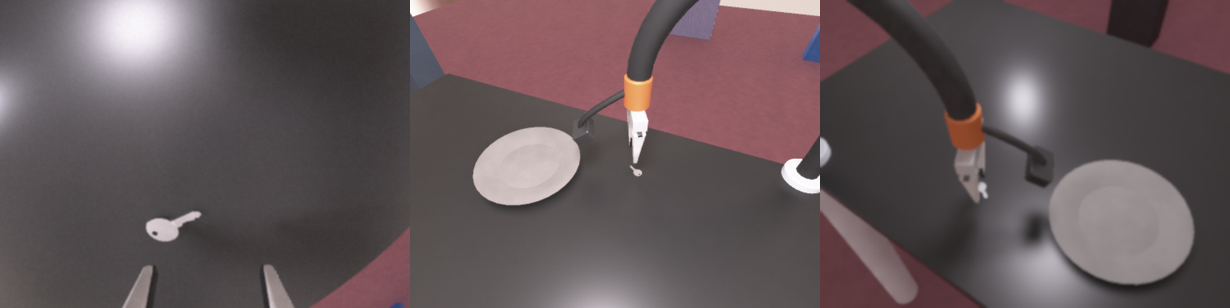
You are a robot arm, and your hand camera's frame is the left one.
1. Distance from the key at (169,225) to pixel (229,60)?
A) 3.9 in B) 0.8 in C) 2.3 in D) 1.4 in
A) 3.9 in
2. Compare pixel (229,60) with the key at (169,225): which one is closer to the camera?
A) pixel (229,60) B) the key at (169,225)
A) pixel (229,60)
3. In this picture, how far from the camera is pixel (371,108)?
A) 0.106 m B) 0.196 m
A) 0.106 m
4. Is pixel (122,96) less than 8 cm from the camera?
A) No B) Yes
A) No
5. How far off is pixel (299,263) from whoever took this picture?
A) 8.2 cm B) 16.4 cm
B) 16.4 cm
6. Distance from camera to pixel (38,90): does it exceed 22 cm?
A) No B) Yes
A) No
